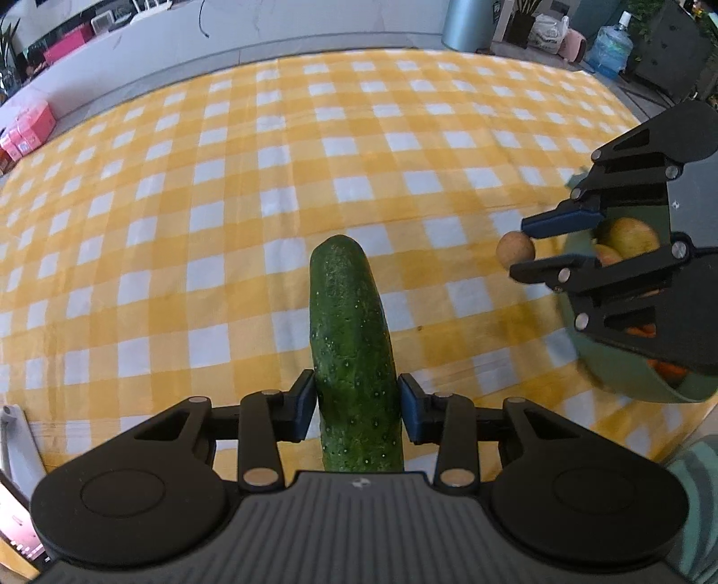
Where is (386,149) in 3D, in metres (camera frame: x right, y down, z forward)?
(0.023, -0.140, 0.291)

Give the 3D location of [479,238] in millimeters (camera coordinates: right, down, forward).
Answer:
(95, -49, 255)

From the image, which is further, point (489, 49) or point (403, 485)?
point (489, 49)

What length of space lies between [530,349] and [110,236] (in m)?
0.362

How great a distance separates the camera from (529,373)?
211mm

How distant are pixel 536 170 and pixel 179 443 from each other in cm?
36.6

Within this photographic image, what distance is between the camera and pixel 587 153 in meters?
0.328

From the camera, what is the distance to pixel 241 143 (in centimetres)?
28.6

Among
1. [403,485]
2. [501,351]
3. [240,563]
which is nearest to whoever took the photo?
[240,563]

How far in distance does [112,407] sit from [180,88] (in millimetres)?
396

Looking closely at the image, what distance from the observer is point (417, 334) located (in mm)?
219

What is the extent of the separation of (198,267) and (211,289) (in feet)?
0.076

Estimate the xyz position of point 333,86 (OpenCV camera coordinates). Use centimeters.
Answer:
(-3.3, -24.9, 33.4)

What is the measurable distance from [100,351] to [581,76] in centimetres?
84.8

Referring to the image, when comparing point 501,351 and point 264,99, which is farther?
point 264,99

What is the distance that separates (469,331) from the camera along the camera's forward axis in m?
0.222

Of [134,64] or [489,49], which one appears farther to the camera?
[489,49]

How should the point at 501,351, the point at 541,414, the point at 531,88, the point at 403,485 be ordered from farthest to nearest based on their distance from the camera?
1. the point at 531,88
2. the point at 501,351
3. the point at 541,414
4. the point at 403,485

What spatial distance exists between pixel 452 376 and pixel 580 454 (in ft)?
0.497

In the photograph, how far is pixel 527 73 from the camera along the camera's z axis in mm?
407

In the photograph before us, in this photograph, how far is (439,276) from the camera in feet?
0.782

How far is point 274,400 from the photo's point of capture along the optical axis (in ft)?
0.341

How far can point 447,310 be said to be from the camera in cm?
22.8
